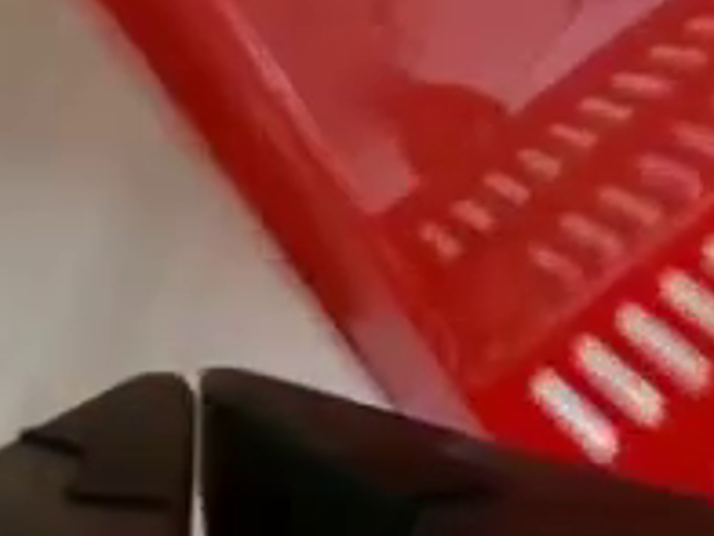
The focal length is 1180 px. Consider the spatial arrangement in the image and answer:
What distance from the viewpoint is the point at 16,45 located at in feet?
0.488

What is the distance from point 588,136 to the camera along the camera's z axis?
8.35 inches

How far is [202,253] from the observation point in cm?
17.9

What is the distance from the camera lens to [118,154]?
0.165 m

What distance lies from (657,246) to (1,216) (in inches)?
4.45

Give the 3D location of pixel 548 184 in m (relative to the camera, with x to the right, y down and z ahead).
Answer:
(0.030, -0.014, 0.211)

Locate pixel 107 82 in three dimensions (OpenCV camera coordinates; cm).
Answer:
(-3.4, -2.6, 16.0)

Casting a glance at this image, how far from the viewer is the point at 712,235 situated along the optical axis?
21.6cm

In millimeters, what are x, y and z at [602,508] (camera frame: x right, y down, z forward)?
(12, 12, 65)

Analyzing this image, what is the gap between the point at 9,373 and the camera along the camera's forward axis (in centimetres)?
16.7

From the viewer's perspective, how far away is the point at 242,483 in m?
0.083

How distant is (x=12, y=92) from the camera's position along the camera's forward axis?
0.496 ft

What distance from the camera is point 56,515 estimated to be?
0.057 m
